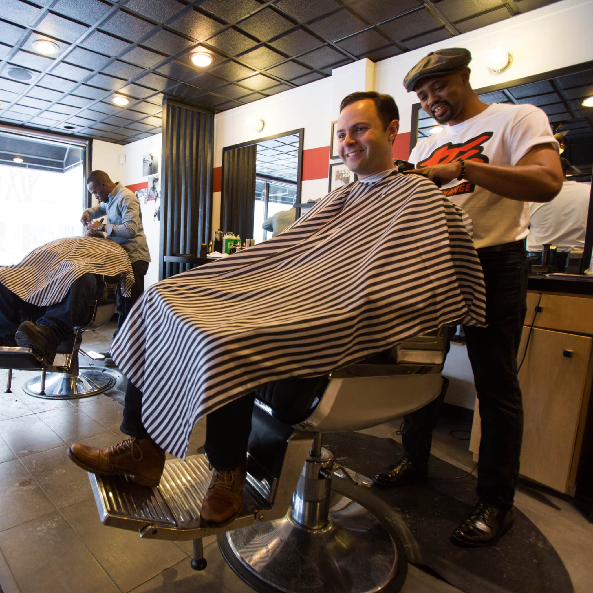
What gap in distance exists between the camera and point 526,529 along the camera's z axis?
57.7 inches

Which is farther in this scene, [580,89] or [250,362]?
[580,89]

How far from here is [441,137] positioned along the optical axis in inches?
62.0

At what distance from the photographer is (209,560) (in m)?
1.23

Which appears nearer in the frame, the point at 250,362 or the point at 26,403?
the point at 250,362

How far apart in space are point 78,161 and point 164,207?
8.71 ft

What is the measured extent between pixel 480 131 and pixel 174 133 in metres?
3.94

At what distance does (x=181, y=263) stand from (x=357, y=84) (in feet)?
8.75

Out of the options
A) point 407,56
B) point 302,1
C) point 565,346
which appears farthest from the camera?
point 407,56

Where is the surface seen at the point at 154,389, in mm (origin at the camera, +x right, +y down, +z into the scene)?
(-335, 219, 939)

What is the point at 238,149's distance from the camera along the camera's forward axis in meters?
4.81

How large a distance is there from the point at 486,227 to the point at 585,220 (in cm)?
134

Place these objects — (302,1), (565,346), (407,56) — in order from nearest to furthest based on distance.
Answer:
(565,346) < (302,1) < (407,56)

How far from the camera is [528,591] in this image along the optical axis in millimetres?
1179

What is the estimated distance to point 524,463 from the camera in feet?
5.67

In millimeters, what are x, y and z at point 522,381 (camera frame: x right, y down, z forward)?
(991, 371, 1743)

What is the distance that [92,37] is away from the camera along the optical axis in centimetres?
322

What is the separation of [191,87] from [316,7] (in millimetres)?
1924

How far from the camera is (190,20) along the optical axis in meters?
2.91

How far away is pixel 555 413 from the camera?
165 centimetres

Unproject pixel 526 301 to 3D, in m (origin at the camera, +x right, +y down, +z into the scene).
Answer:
(0.84, 0.02, 1.46)

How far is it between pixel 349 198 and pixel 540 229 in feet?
5.08

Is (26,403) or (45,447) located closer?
(45,447)
